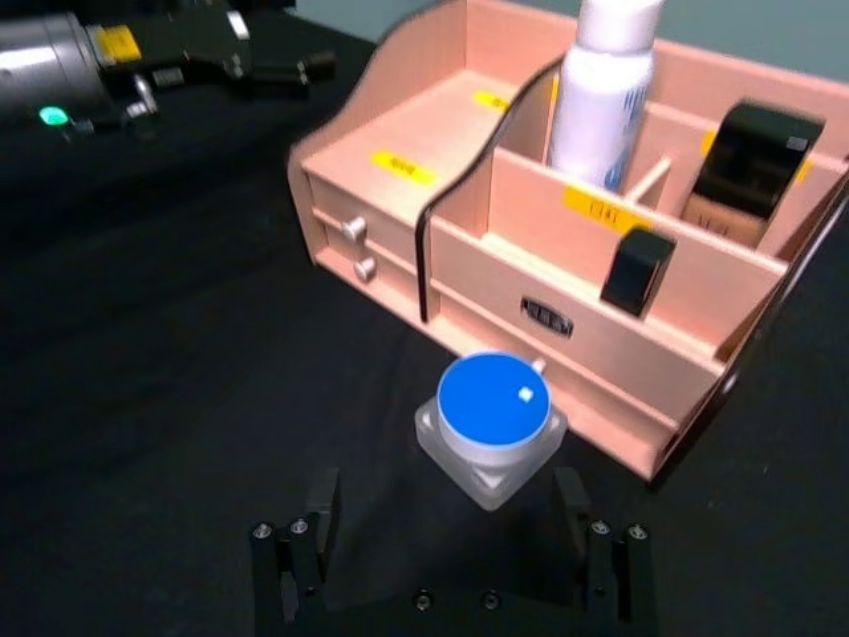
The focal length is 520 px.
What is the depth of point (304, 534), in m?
0.14
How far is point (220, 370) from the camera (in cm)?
33.5
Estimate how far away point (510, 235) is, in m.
0.33
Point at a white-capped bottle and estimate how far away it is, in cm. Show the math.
Pixel: (608, 67)
Edge pixels: (561, 77), (644, 97)
Size in pixels = sqrt((644 - 561)^2 + (97 - 77)^2) = 85 px
True size ≈ 4.1 cm
Distance from the camera = focal length * true size / size in pixels = 520 * 4.1 / 85 = 25.1 cm
